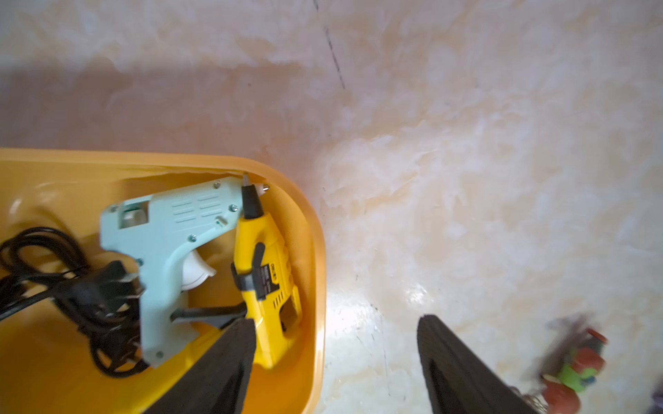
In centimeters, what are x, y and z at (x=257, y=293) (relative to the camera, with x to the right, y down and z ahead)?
(-4.9, 5.4, 15.1)

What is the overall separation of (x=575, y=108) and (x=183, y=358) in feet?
1.103

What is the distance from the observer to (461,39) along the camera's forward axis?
17.8 centimetres

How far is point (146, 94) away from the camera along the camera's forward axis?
0.172m

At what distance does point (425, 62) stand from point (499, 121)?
75mm

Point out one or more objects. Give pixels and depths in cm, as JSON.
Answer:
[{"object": "pale blue-green glue gun", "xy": [168, 229], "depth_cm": 15.5}, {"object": "yellow glue gun", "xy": [273, 232], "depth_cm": 16.0}]

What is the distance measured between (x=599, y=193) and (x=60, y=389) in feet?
1.490

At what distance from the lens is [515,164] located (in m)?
0.193

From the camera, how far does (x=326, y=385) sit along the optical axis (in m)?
0.213

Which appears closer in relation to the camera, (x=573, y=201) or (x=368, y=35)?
(x=368, y=35)

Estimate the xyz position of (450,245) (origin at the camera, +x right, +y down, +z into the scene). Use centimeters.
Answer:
(10.2, 3.3, 20.0)

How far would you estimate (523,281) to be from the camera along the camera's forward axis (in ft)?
0.684

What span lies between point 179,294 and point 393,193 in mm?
177

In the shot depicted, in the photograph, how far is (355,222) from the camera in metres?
0.193

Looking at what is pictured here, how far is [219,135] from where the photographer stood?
17.9cm

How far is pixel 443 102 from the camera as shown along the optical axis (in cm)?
18.4

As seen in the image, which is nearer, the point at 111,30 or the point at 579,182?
the point at 111,30

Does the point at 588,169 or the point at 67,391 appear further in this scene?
the point at 588,169
